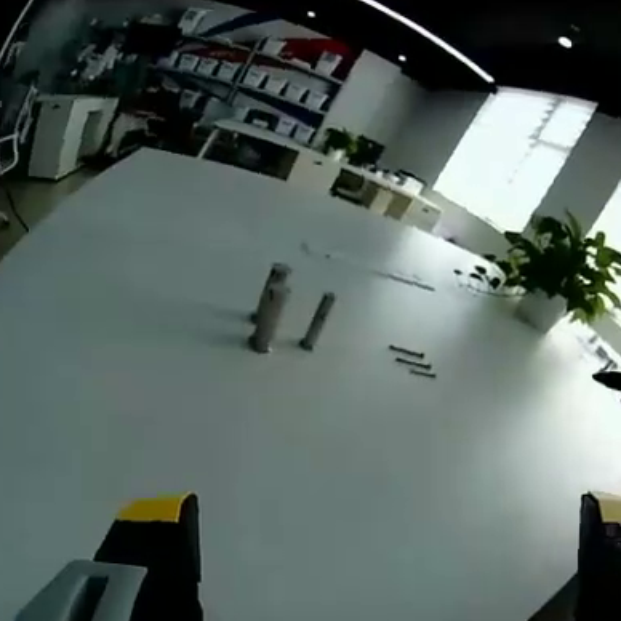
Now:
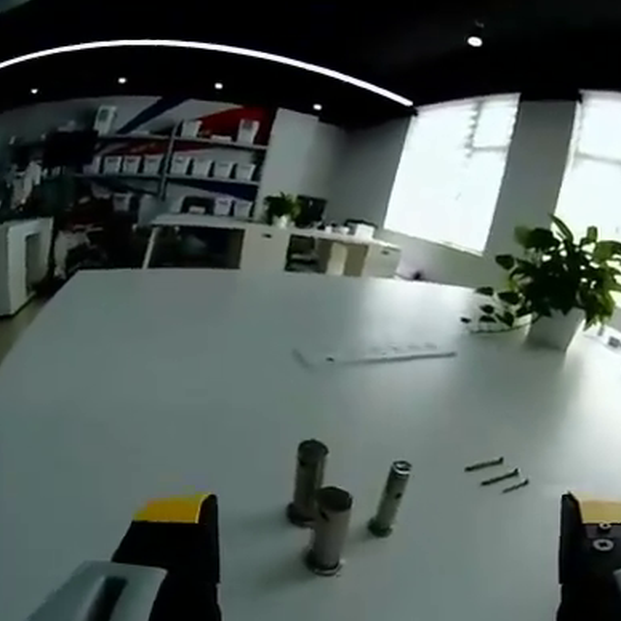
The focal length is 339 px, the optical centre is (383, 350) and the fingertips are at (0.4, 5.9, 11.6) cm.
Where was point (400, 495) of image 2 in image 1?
[326, 318]
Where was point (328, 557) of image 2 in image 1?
[261, 343]
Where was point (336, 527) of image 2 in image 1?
[270, 326]
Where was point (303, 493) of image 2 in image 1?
[261, 305]
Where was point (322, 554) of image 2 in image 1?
[258, 340]
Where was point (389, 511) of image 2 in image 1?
[315, 331]
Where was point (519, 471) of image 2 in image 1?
[432, 367]
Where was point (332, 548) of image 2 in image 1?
[265, 338]
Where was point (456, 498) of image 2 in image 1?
[372, 359]
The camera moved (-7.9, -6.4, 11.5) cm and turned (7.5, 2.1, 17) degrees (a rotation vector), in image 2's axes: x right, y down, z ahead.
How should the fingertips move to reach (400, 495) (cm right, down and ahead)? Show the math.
In image 1: (326, 318)
Lens distortion: too large to triangulate
Depth ~ 20.5 cm
Right of the camera ~ 1.1 cm
Down from the camera ~ 9.4 cm
From the fingertips = (right, down, depth) - fingertips = (1.1, 9.4, 20.5) - (0.4, 5.9, 11.6) = (0.7, 3.5, 8.9) cm
Is that point where the fingertips would close? no
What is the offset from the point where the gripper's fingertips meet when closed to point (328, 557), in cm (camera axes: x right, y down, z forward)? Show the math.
In image 1: (261, 343)
Lens distortion: too large to triangulate
Depth ~ 17.3 cm
Right of the camera ~ -3.3 cm
Down from the camera ~ 12.4 cm
From the fingertips = (right, down, depth) - fingertips = (-3.3, 12.4, 17.3) - (0.4, 5.9, 11.6) = (-3.7, 6.5, 5.7) cm
Is that point where the fingertips would close? no
